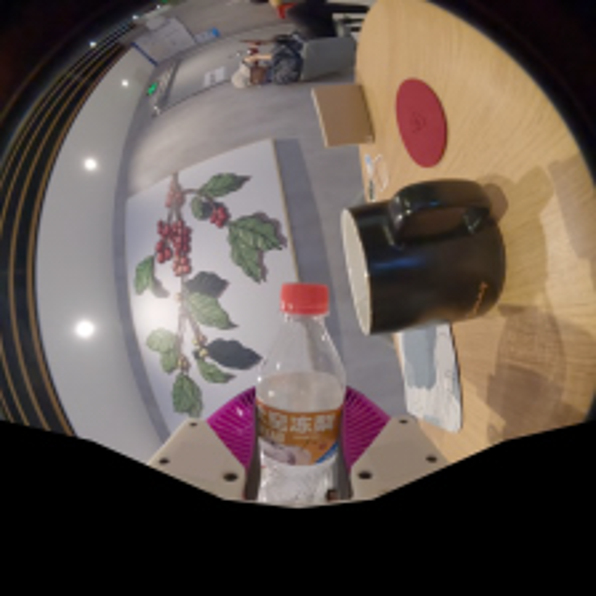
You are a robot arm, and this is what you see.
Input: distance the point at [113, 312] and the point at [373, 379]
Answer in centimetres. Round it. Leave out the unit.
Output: 191
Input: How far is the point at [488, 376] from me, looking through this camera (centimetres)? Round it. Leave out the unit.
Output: 13
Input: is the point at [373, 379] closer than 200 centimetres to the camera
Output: Yes.
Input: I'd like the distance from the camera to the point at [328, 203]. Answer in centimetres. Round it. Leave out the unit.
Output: 119
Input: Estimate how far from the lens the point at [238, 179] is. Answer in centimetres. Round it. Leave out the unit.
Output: 121
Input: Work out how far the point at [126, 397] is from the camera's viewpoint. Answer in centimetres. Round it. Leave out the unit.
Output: 129
